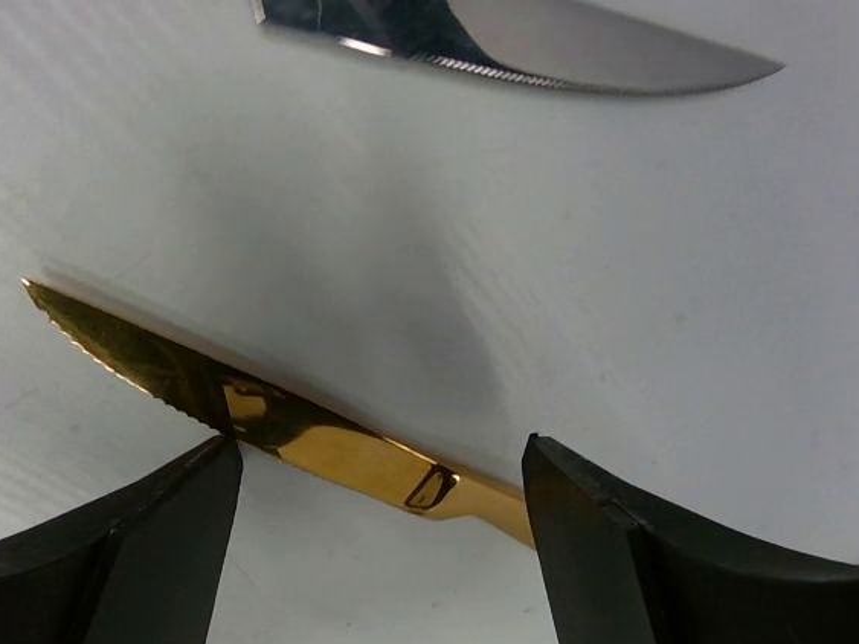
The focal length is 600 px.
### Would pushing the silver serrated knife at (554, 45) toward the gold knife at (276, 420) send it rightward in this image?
No

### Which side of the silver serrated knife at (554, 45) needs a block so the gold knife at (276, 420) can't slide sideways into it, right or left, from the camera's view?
Left

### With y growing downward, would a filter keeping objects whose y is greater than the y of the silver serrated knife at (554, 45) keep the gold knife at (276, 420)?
Yes

